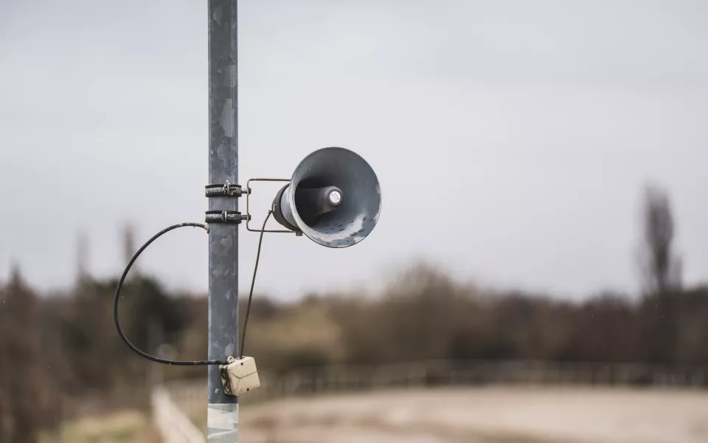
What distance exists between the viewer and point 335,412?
1121 inches

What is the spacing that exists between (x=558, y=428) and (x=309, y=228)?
68.7 ft

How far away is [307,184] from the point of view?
3.74 m

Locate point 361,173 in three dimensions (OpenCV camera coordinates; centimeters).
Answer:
(3, -21, 370)

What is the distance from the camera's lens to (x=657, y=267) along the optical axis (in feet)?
116

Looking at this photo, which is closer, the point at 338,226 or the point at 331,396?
the point at 338,226

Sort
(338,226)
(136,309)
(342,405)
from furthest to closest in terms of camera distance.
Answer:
1. (136,309)
2. (342,405)
3. (338,226)

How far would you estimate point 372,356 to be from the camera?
3509 cm

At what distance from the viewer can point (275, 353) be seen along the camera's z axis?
32375 mm

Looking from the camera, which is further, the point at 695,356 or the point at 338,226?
the point at 695,356

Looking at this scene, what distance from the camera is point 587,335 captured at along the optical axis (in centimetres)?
3344

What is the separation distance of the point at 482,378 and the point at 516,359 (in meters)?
1.57

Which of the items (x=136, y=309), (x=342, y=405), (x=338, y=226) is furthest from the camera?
(x=136, y=309)

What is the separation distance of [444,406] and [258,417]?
6340 millimetres

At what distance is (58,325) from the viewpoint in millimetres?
31984

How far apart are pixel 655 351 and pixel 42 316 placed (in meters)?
22.7

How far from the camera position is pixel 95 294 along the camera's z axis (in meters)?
35.9

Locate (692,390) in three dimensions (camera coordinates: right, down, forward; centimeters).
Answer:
(1269, 632, 3206)

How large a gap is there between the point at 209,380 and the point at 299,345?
2934cm

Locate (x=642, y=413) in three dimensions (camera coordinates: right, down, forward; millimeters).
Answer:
(8818, 5845, 26094)

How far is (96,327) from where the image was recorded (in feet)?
118

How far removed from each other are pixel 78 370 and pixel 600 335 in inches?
813

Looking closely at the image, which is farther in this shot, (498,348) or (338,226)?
(498,348)
